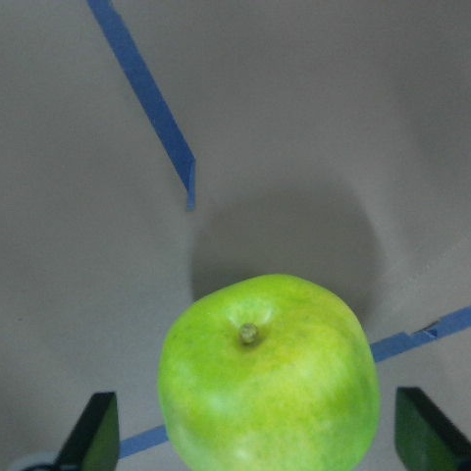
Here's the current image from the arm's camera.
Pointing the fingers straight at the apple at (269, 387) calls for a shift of 0.4 cm right and 1.0 cm up.
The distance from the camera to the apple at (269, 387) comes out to 14.8 cm.
